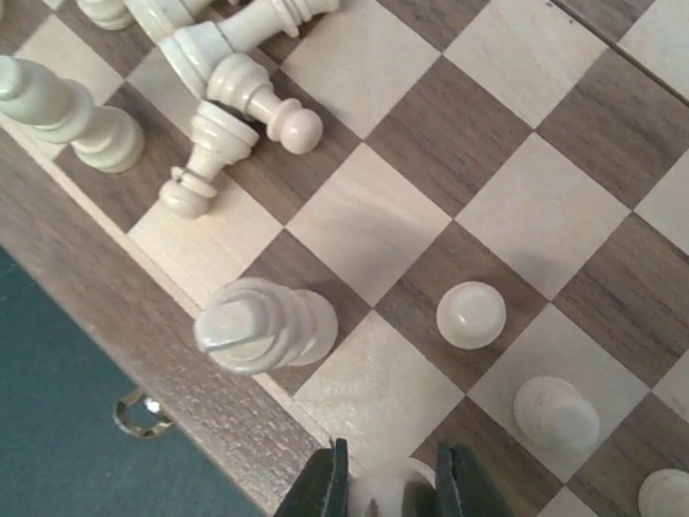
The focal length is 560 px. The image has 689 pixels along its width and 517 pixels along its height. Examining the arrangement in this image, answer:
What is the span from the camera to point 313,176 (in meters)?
0.144

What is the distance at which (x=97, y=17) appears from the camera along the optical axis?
154 millimetres

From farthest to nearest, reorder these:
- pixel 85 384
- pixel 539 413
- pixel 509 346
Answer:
pixel 85 384 > pixel 509 346 > pixel 539 413

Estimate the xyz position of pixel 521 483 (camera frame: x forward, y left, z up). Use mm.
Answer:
(126, -41, -53)

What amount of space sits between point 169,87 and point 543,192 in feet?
0.333

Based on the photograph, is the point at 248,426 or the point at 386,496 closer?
the point at 386,496

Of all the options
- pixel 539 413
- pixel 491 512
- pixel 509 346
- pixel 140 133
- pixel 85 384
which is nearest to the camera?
pixel 491 512

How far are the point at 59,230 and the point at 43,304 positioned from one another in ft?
0.120

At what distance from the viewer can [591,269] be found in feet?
0.427

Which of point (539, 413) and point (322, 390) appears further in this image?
point (322, 390)

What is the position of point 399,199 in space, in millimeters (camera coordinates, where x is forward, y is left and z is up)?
(140, -14, 15)

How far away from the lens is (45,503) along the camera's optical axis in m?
0.168

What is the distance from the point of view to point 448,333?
0.408ft

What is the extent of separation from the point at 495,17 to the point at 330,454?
0.379 feet

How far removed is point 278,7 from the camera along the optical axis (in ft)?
0.456

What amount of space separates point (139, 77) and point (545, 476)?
0.478 ft

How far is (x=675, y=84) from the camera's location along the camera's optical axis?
0.436 ft

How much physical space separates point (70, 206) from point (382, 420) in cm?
10.0

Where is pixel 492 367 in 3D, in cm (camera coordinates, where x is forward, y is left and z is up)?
(13.1, -3.5, -2.6)

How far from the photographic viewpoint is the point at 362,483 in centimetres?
7.7

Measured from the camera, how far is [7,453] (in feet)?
0.564

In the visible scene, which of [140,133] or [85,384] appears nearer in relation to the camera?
[140,133]

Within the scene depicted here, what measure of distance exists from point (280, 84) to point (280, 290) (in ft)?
0.237
